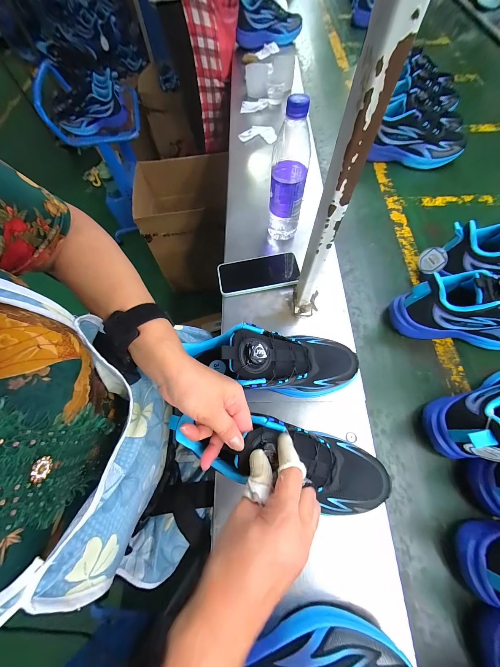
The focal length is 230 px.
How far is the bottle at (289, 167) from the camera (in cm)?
42.8
